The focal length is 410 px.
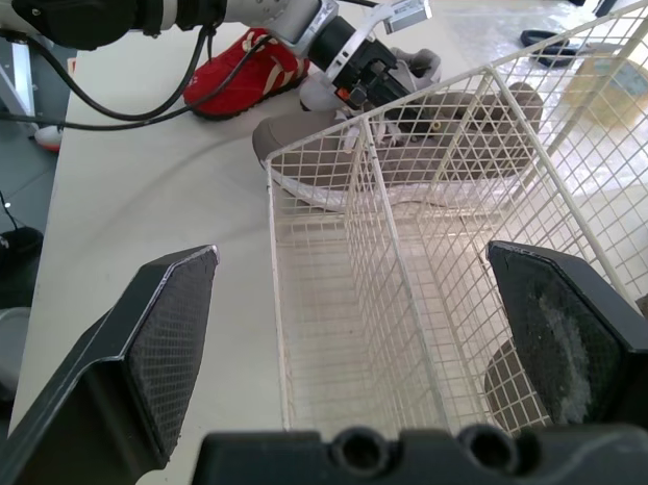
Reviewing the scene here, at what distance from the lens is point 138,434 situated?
6.6cm

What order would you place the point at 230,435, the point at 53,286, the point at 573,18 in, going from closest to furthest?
the point at 230,435
the point at 53,286
the point at 573,18

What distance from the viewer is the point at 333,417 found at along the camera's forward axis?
0.295 m

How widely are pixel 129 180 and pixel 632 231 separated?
1.681 feet

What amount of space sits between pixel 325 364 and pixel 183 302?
253 mm

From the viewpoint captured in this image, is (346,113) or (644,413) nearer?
(644,413)

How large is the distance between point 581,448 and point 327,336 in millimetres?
291

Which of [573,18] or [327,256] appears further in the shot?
[573,18]

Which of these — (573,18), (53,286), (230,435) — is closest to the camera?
(230,435)

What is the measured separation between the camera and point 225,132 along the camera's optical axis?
0.437 meters

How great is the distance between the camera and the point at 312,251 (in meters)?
0.372

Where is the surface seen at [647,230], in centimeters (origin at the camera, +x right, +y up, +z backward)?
(35.1, 1.3, -43.0)

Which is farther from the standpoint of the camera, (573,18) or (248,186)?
(573,18)

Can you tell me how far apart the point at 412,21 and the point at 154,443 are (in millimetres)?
376

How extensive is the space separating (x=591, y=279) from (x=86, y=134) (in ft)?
1.529

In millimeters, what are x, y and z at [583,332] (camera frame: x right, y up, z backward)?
(42, -15, -65)

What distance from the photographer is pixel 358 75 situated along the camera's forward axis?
36.0 cm

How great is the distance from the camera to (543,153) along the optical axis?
202 millimetres

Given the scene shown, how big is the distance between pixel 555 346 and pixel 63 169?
1.454 ft

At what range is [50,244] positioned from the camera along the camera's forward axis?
34.6 centimetres

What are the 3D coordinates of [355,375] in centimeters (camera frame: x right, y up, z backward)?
(2.4, -10.3, -31.4)

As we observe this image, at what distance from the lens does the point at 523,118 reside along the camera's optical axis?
210 mm

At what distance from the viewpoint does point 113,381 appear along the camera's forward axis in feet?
0.195
